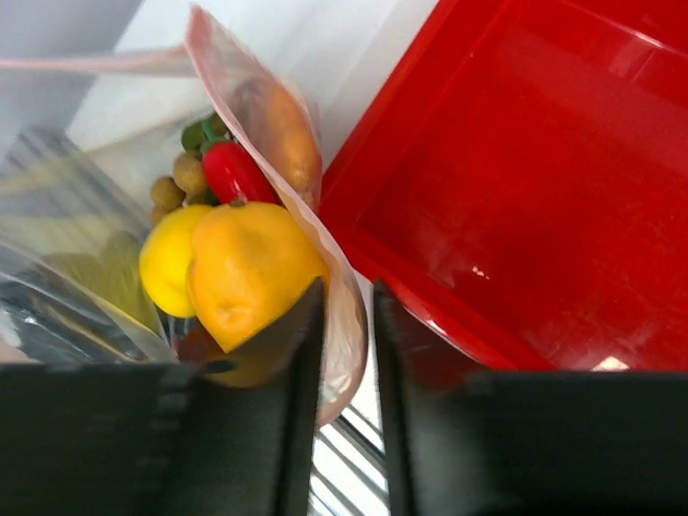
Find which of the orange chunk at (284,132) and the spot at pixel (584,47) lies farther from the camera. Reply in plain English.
In terms of distance to the camera, between the orange chunk at (284,132) and the spot at pixel (584,47) the larger belongs to the spot at pixel (584,47).
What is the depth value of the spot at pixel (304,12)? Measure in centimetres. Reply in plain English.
Seen from the camera, the spot at pixel (304,12) lies at a depth of 44.6 cm.
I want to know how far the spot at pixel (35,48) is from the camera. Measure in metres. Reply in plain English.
Measured from the camera, the spot at pixel (35,48) is 0.464 m away.
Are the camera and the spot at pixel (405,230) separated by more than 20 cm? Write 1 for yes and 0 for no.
1
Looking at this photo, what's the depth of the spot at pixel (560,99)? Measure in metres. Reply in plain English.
The camera is separated from the spot at pixel (560,99) by 0.346 m.
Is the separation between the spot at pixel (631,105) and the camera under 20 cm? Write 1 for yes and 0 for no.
0
